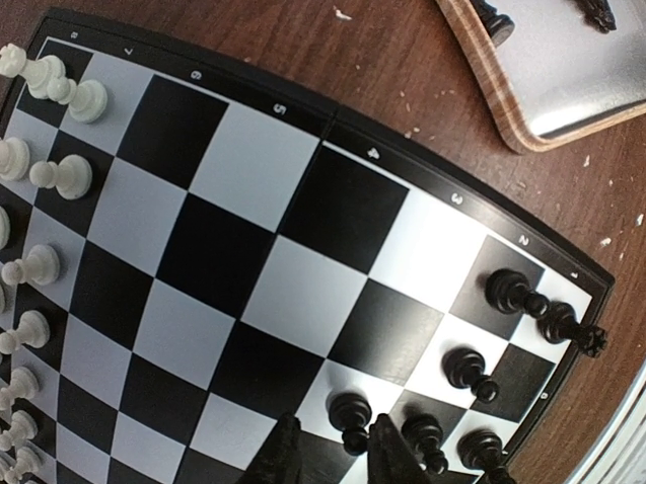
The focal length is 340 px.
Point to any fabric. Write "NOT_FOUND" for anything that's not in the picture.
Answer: NOT_FOUND
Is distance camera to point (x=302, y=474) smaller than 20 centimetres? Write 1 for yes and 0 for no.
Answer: 1
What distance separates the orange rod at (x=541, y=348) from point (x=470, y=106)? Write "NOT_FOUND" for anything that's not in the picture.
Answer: NOT_FOUND
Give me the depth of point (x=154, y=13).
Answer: 11.1 centimetres
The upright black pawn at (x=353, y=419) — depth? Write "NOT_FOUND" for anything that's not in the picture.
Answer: 10.6 centimetres
